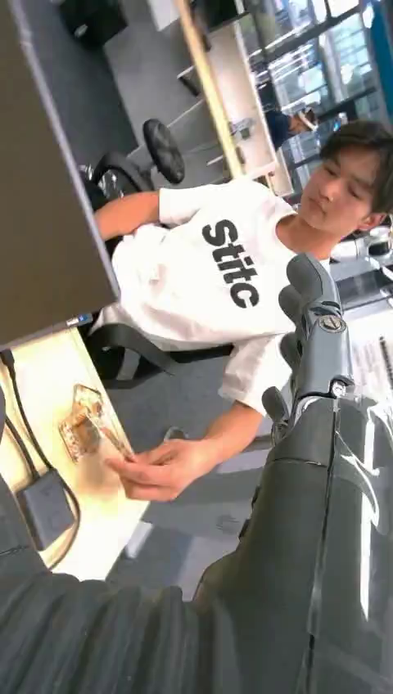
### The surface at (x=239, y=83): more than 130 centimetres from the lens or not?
Yes.

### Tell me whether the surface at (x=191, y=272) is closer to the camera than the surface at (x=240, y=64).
Yes.

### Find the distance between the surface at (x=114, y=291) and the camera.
Approx. 17.8 centimetres.

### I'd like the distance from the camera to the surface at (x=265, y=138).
Approx. 221.2 centimetres.

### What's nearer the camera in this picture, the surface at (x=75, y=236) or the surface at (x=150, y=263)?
The surface at (x=75, y=236).

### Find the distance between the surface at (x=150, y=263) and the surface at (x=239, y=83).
Approx. 202.3 centimetres.

